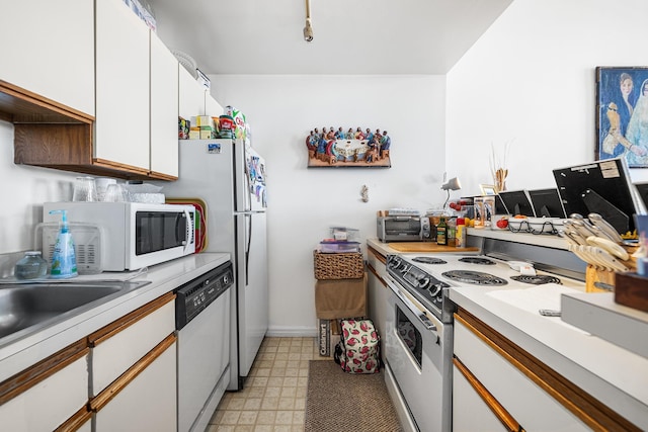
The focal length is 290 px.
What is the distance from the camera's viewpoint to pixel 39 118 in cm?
121

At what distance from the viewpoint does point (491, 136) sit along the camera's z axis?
99.0 inches

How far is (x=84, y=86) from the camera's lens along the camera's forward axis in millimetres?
1192

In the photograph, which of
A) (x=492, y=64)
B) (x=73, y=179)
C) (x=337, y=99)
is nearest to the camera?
(x=73, y=179)

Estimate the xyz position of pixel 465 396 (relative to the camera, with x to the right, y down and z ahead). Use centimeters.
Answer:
(51, 65, 106)

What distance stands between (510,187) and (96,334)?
272 cm

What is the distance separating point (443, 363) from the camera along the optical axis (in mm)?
1175

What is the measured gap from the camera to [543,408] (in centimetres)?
70

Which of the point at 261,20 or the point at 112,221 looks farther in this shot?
the point at 261,20

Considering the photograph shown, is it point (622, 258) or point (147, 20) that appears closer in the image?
point (622, 258)

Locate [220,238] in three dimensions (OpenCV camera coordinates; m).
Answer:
(-0.71, 0.15, 2.00)

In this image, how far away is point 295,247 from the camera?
9.60ft

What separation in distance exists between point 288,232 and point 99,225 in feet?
5.67

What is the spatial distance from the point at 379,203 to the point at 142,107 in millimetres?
2097

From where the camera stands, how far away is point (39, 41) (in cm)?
101

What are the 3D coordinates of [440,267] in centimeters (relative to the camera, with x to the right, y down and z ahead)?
(63, 28, 158)

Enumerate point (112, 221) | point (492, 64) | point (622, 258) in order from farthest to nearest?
point (492, 64)
point (112, 221)
point (622, 258)

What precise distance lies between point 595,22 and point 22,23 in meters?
3.16

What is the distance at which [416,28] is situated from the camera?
2.24 metres

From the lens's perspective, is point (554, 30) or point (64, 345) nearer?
point (64, 345)

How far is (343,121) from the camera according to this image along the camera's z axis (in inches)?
116

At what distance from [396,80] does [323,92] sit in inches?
29.1

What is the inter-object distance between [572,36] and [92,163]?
9.94ft
